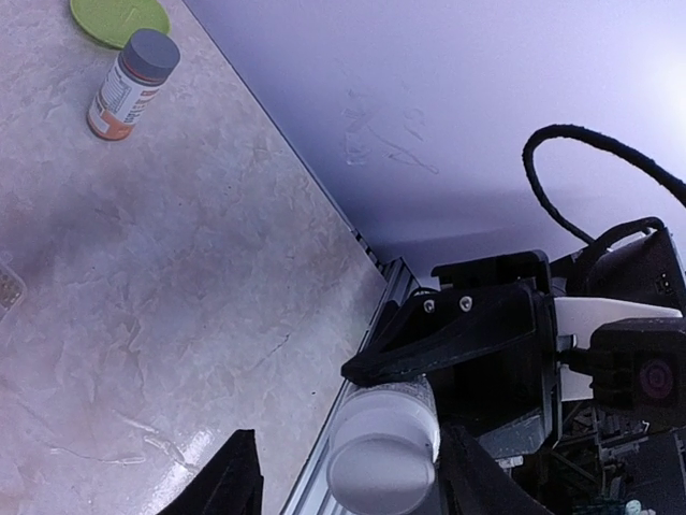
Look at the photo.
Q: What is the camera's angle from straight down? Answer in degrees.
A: About 57 deg.
